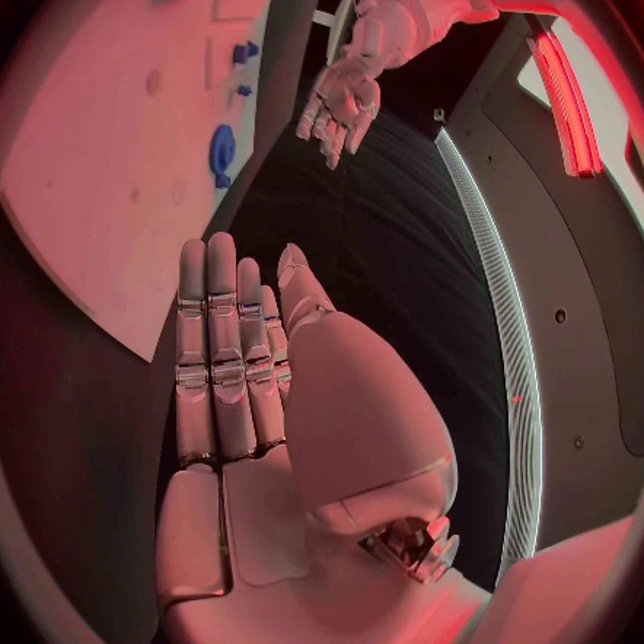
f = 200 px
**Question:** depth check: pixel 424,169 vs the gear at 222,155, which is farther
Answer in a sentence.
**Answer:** Checking pixel 424,169 against the gear at 222,155, the farther from the camera turns out to be pixel 424,169.

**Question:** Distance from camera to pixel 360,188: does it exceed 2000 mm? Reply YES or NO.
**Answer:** NO

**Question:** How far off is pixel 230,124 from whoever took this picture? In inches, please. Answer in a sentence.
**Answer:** In camera coordinates, pixel 230,124 has a depth of 9.4 in.

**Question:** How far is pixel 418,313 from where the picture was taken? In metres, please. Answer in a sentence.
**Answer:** Seen from the camera, pixel 418,313 lies at a depth of 0.849 m.

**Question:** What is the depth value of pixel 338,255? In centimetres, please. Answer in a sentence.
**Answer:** The camera is separated from pixel 338,255 by 80.5 cm.

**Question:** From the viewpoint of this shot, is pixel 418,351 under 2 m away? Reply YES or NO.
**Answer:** YES

